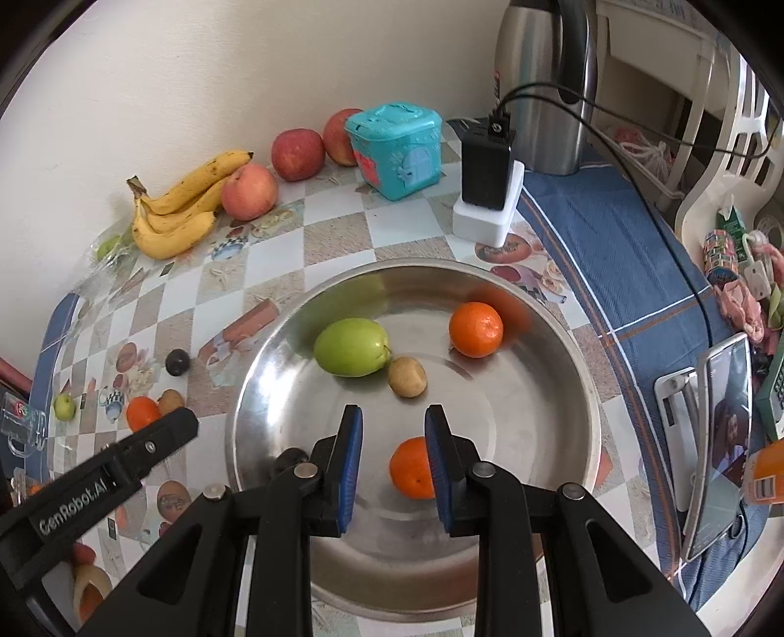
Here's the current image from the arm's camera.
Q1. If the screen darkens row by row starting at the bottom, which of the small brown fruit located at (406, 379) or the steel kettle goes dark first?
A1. the small brown fruit

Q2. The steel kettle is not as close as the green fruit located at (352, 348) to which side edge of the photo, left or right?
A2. left

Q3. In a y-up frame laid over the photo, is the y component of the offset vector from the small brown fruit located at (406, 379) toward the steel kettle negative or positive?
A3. positive

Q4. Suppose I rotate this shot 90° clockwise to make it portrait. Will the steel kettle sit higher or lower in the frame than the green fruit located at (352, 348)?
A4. lower

